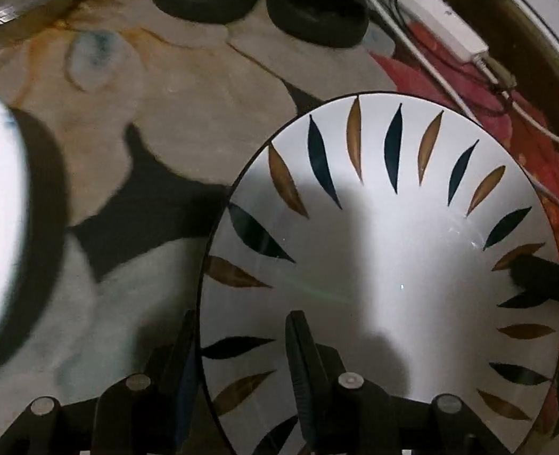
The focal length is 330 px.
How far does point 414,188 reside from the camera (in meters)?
0.16

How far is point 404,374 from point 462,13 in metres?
0.59

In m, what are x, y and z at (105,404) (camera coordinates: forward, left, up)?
(0.063, 0.041, -0.043)

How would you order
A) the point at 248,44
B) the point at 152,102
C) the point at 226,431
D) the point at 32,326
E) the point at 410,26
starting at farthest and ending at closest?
the point at 410,26 > the point at 248,44 > the point at 152,102 > the point at 32,326 > the point at 226,431

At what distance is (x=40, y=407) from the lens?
57mm

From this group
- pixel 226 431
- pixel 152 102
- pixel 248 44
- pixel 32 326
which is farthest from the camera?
pixel 248 44

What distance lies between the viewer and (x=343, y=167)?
144mm

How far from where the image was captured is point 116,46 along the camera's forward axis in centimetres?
19.5

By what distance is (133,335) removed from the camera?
14.1 centimetres

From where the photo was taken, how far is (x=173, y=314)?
15.1 centimetres

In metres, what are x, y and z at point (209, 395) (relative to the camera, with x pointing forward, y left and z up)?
(0.092, 0.021, -0.053)

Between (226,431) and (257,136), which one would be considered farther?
(257,136)

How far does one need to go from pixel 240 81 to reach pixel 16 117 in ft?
0.52

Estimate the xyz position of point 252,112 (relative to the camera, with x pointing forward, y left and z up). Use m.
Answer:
(0.204, 0.017, 0.075)

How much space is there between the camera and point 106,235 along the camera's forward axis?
6.03 inches

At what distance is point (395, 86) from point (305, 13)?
10.0cm

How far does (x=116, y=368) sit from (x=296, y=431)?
89 mm

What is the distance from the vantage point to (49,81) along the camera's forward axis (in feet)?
0.56

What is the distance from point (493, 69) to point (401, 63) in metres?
0.23

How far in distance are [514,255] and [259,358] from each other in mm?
150

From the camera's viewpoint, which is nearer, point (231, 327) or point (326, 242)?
point (231, 327)

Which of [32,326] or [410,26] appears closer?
[32,326]

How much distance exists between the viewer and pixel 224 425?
0.09m
